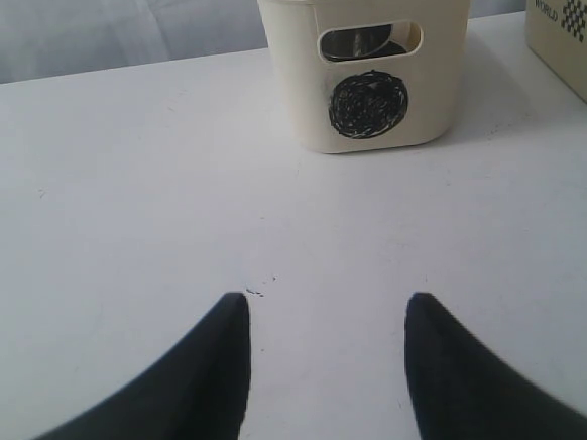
(1) How far ahead, along the approach direction, is the circle bin located at (381,99) from the gripper fingers?
Solution: Roughly 30.8cm ahead of the tips.
(2) Horizontal alignment with the circle bin located at (381,99) requires moving which way, left or right?
Solution: Right, judging by the image.
(3) wrist view, how much up or down to line the jaws with the circle bin located at (381,99)?
Solution: Shift 0.3cm up to line up.
